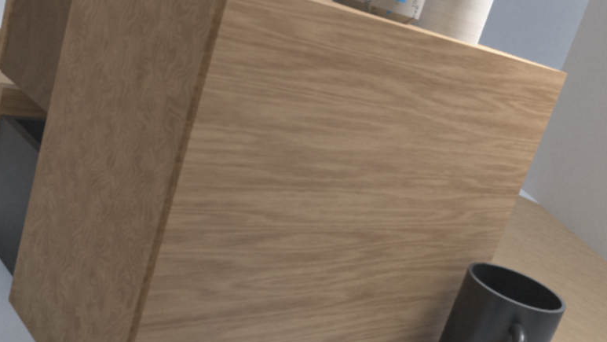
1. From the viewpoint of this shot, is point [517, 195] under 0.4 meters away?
no
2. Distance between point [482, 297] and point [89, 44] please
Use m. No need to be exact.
0.33 meters
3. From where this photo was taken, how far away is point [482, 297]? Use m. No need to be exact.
0.53 meters
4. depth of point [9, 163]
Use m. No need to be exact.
0.54 meters
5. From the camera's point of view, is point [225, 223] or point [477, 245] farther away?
point [477, 245]
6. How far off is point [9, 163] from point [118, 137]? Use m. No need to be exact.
0.19 meters
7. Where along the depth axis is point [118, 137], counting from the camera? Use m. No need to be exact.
0.40 meters
